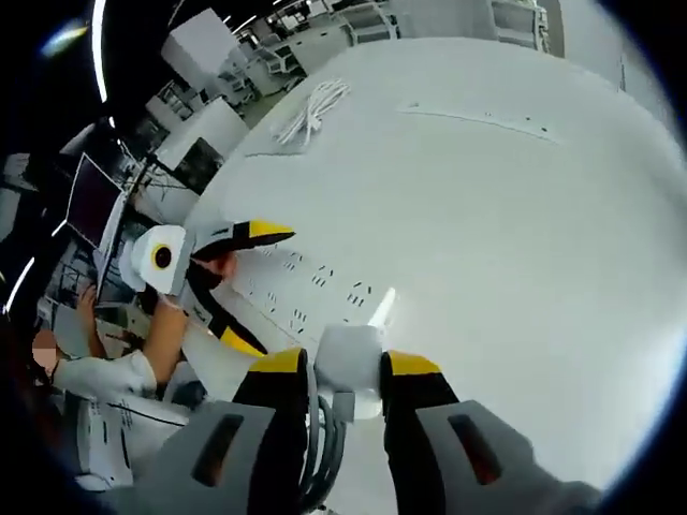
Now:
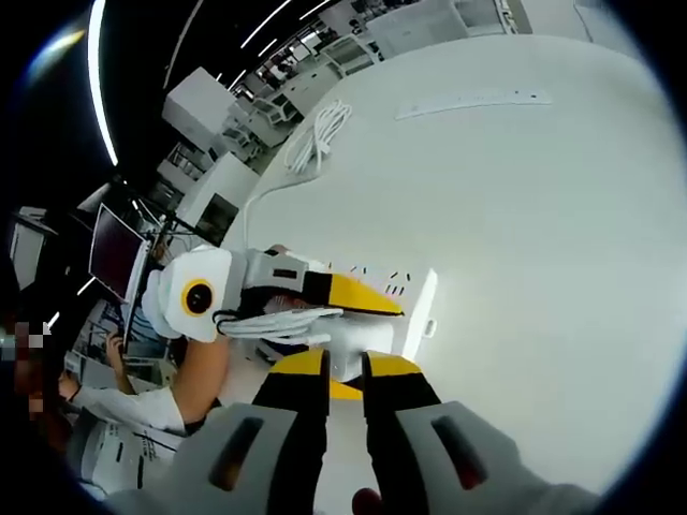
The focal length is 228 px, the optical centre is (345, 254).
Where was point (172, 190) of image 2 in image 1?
[157, 127]
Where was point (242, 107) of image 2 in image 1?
[243, 53]
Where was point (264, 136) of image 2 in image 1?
[260, 84]
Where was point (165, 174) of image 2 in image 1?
[153, 110]
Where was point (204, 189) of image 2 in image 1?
[189, 132]
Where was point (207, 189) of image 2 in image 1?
[192, 132]
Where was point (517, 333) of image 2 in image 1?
[395, 307]
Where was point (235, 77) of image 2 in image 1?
[243, 21]
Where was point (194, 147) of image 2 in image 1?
[187, 86]
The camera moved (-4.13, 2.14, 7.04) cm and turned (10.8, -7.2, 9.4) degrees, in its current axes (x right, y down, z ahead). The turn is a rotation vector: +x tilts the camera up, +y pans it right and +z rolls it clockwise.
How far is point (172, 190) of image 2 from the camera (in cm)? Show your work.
In image 1: (157, 127)
Lens distortion: too large to triangulate
Depth ≈ 403.2 cm
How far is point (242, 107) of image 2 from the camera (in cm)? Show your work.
In image 1: (243, 53)
Lens distortion: too large to triangulate
Depth ≈ 294.2 cm
